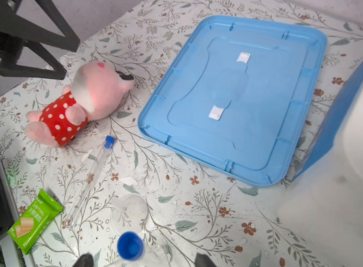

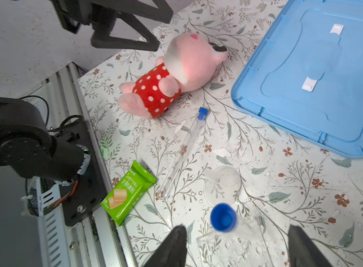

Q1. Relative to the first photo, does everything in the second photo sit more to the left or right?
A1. right

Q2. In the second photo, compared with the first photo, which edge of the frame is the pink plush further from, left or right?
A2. left

